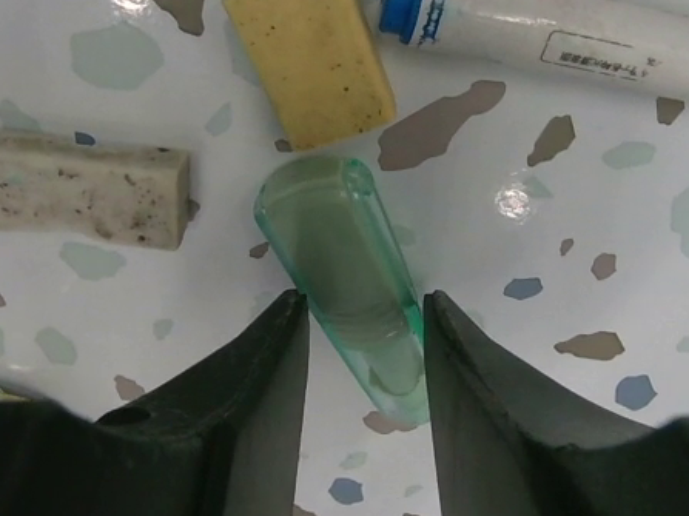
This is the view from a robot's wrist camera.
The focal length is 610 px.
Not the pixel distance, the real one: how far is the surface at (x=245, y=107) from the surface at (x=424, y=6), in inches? 2 inches
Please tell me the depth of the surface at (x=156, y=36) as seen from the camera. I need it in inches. 5 inches
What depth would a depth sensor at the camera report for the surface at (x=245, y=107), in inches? 5 inches
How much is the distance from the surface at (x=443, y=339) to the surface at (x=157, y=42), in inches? 3 inches
